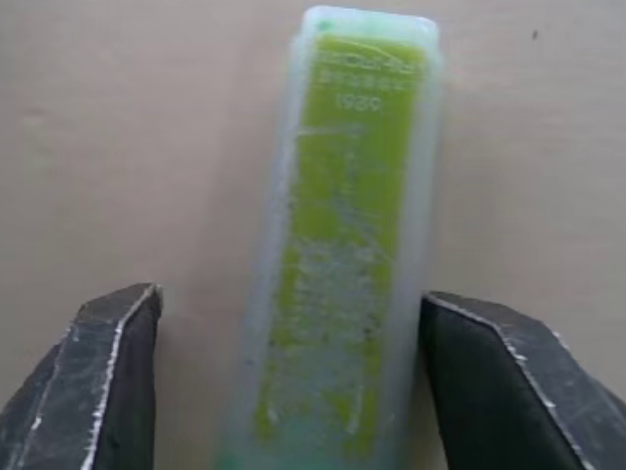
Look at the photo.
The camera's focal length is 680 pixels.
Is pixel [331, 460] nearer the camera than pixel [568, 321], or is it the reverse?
Pixel [331, 460] is the nearer one.
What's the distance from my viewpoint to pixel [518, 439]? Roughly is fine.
About 0.07 m from the camera.
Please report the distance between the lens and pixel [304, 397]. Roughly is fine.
About 0.09 m.
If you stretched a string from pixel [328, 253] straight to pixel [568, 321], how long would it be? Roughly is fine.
That's roughly 0.04 m.
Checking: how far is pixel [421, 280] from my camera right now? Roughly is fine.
0.10 m from the camera.
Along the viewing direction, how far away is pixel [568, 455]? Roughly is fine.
Pixel [568, 455] sits about 0.06 m away.
